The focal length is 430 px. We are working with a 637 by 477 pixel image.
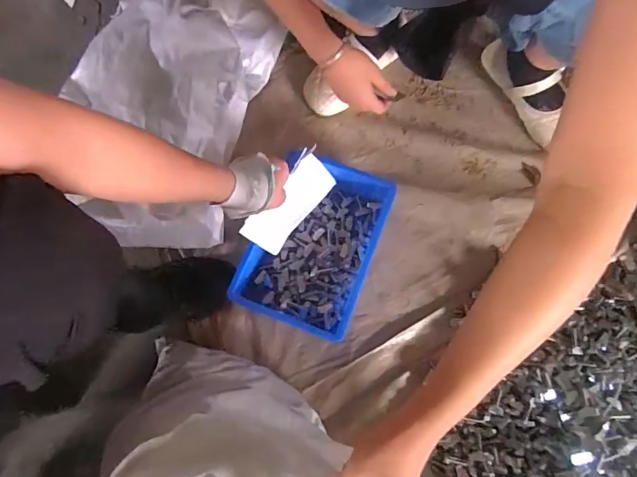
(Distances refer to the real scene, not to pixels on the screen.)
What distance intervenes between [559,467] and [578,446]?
3.6 cm

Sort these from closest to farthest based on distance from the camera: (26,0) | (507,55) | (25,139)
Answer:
(25,139) → (507,55) → (26,0)

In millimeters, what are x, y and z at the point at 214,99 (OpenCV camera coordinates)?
(-152, -204, 623)

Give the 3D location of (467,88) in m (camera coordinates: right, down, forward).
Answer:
(0.267, -0.270, 0.771)

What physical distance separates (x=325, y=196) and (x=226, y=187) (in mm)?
231

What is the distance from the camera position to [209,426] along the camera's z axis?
40.6cm

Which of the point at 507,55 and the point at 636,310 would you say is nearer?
the point at 636,310

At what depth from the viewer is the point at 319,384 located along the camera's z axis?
62.2 centimetres

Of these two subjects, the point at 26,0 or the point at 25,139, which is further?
the point at 26,0

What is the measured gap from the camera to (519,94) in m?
0.708

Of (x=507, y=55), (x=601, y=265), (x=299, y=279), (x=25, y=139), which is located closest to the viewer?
(x=25, y=139)

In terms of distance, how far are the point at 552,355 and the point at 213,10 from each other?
735 mm

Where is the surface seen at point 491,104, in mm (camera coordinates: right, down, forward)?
(308, -240, 764)

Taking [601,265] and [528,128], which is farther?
[528,128]

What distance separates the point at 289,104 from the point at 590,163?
557 mm

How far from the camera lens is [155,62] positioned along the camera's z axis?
0.691 meters

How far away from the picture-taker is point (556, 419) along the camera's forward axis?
0.584 metres

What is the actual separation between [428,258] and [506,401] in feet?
0.751

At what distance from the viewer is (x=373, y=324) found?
0.652 meters

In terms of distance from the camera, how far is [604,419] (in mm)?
565

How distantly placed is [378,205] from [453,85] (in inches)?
11.13

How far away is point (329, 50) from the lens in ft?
1.827

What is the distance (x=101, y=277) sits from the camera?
0.635 meters
